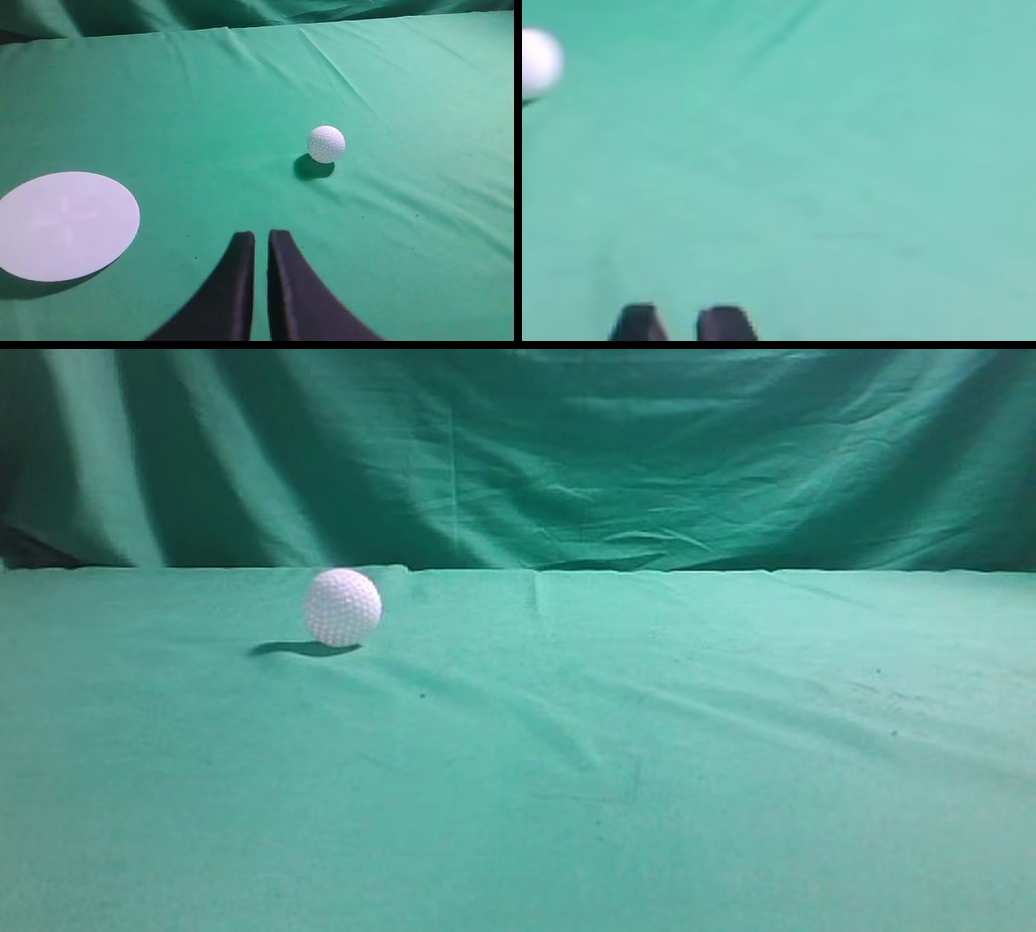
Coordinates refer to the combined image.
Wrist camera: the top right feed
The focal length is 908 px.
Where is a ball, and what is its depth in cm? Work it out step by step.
Pixel: (524, 66)
Edges: (523, 28), (523, 100)
Size in pixels = 100 − 28 = 72 px
Real size ≈ 4.1 cm
Distance = focal length × real size ÷ size in pixels = 908 × 4.1 ÷ 72 = 51.7 cm
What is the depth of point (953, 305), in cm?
40.2
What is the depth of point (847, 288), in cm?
41.0
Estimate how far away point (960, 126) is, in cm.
49.8
